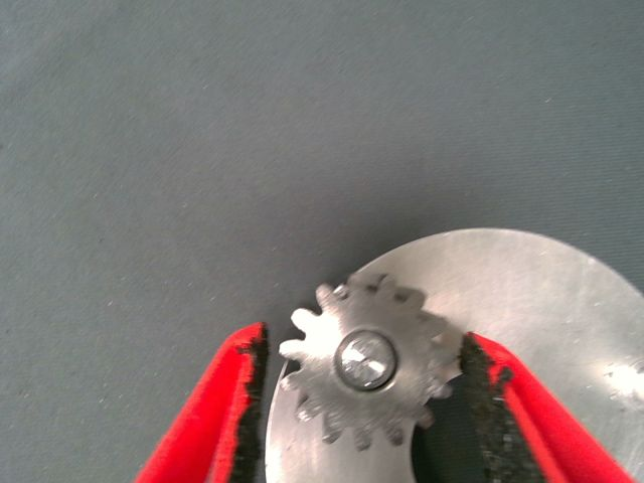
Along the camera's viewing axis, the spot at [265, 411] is 0.116 metres out.
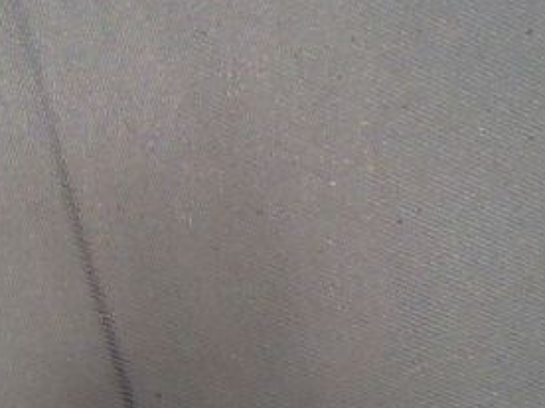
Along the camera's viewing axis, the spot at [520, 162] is 0.193 metres out.
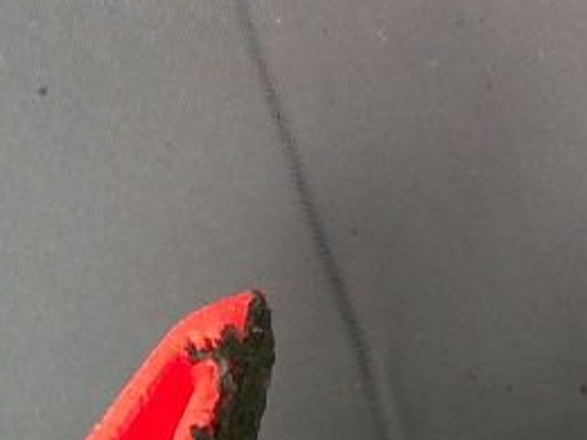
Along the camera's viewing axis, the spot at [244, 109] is 0.182 metres out.
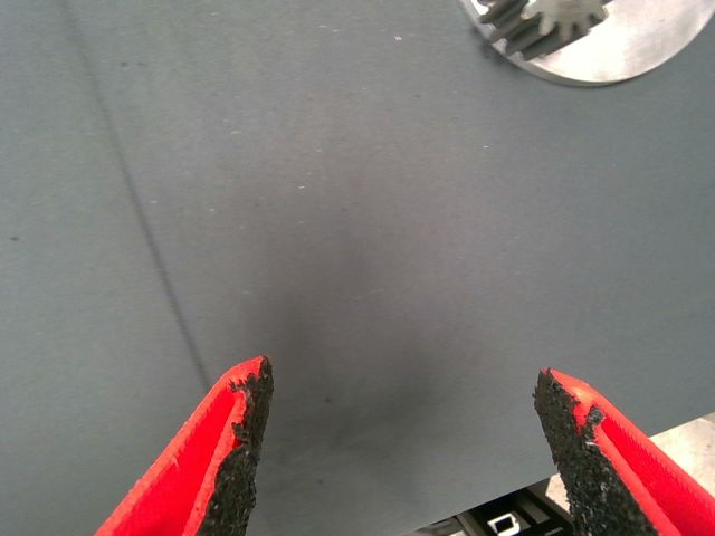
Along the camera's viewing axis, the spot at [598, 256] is 0.199 metres out.
